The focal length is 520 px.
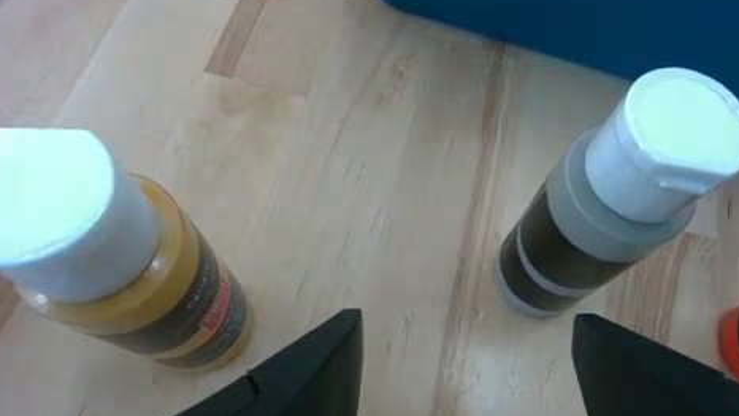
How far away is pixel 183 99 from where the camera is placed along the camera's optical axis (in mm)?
219

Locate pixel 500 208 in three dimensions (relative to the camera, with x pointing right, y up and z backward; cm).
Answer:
(5.1, 0.0, -19.8)

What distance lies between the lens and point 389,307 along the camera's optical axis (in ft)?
0.595

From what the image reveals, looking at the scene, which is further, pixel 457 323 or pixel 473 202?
pixel 473 202

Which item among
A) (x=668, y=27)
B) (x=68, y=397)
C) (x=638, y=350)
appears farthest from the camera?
(x=668, y=27)

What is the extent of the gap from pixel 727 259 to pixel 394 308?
0.135m

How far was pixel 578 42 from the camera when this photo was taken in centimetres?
21.6

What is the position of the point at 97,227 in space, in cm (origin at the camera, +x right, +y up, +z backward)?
(-4.3, -0.3, -8.7)

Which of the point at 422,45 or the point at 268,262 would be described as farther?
the point at 422,45

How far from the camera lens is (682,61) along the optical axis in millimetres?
203

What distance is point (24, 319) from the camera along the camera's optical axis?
0.590 feet

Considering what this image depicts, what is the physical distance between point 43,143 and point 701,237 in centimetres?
21.5

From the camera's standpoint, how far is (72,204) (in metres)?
0.087

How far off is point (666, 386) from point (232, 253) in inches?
6.03

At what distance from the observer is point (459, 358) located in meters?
0.173

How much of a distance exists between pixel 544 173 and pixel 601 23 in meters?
0.064

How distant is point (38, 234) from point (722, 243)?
221 millimetres

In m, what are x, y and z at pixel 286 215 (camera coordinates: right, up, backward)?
(-0.030, -0.003, -0.196)

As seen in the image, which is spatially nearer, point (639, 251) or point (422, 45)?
point (639, 251)

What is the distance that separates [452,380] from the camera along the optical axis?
0.170 meters

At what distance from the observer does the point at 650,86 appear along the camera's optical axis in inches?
3.90

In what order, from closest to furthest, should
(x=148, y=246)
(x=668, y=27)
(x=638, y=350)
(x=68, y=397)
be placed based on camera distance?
(x=638, y=350) < (x=148, y=246) < (x=68, y=397) < (x=668, y=27)

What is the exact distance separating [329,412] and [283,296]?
10.6cm
